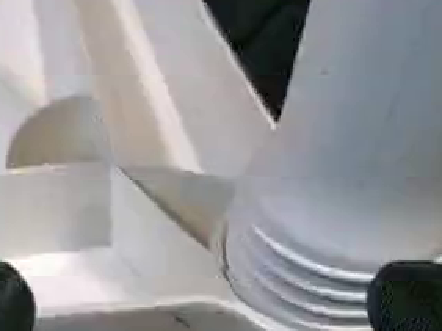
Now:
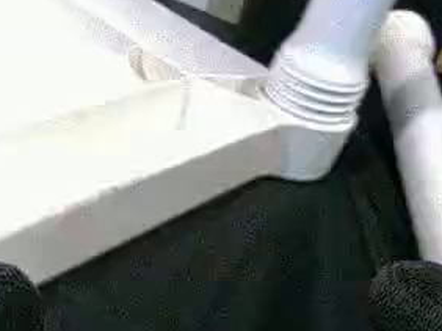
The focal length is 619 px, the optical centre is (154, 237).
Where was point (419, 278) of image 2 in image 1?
on the gripper
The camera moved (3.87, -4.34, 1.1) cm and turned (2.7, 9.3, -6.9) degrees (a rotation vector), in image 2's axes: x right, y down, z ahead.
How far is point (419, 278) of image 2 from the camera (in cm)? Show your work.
Match in image 1: it moves with the camera, so can't triangulate
Depth ≈ 8.9 cm
